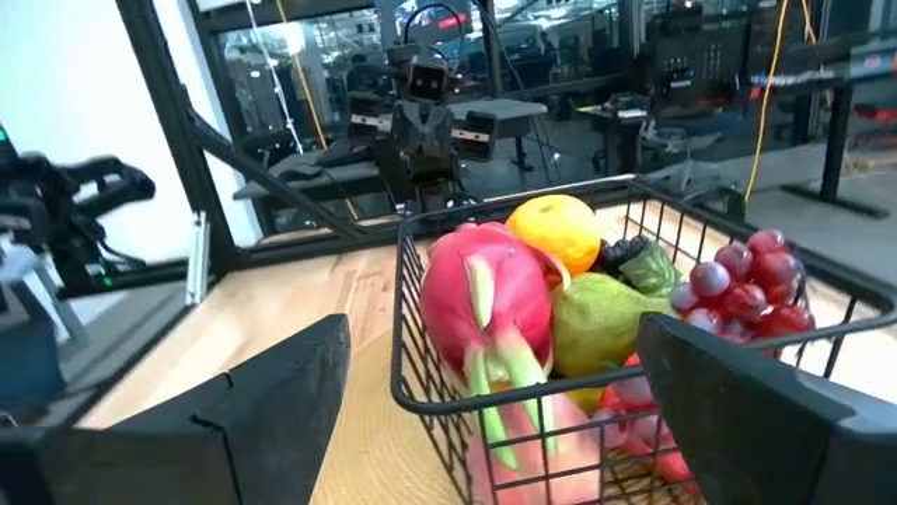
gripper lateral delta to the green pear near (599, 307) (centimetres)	8.1 right
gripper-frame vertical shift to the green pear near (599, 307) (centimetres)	8.2 down
